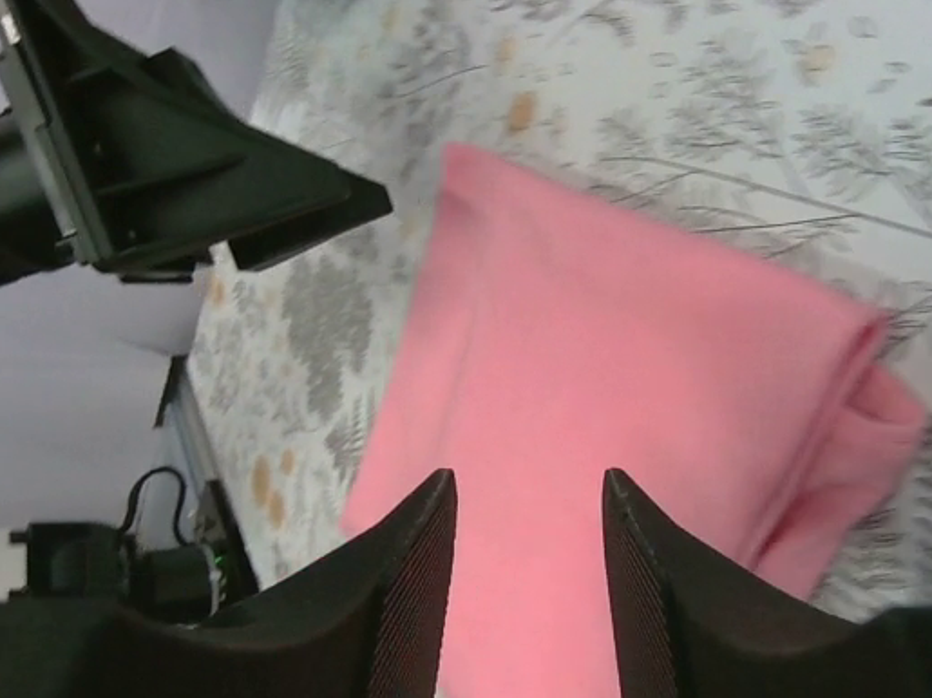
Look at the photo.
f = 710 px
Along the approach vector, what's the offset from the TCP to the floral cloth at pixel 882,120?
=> Close to 0.100 metres.
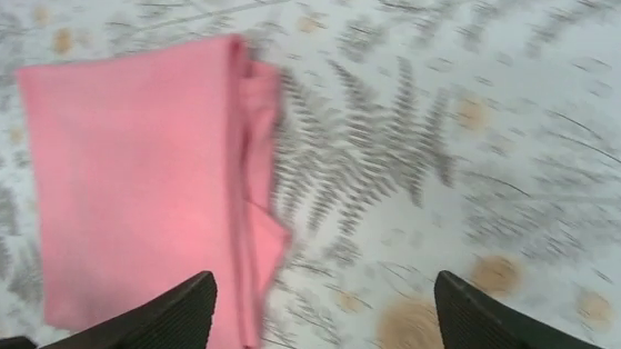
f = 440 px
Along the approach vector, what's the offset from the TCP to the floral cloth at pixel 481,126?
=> Close to 0.093 metres.
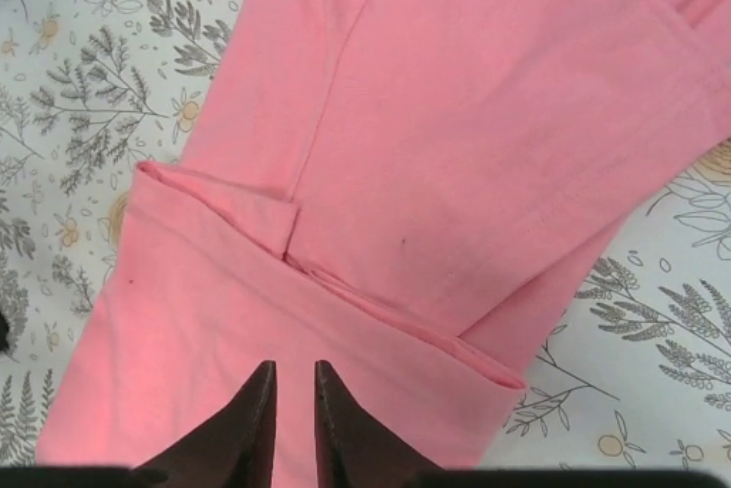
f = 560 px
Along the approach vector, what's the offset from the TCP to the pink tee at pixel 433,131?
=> Close to 0.142 metres.
